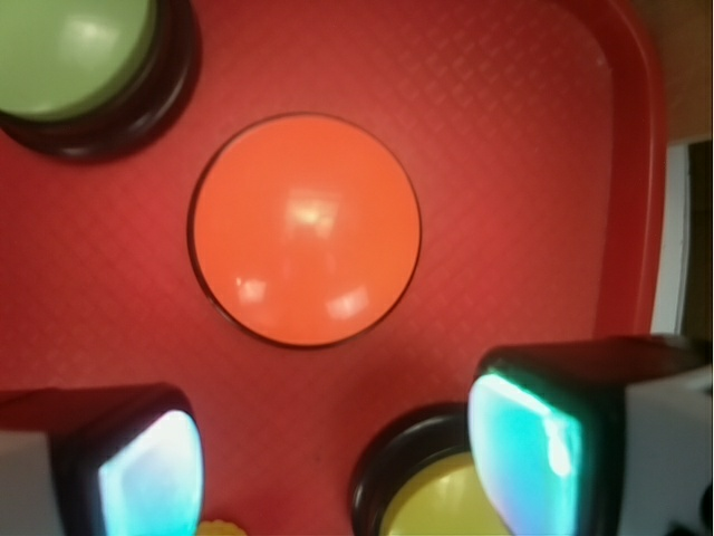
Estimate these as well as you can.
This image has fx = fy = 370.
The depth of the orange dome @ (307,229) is 11.8 cm.
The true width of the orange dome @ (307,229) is 7.4 cm.
